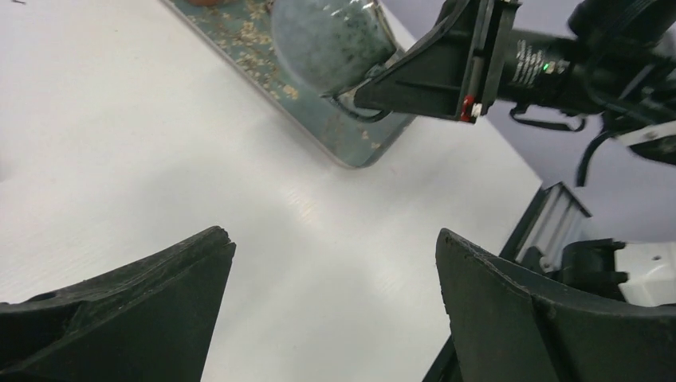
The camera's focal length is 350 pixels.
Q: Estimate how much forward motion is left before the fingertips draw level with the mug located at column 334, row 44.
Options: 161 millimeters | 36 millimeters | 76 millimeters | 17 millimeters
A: 161 millimeters
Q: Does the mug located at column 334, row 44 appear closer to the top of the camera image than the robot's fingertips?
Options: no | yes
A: yes
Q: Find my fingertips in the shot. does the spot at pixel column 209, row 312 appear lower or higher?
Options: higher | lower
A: lower
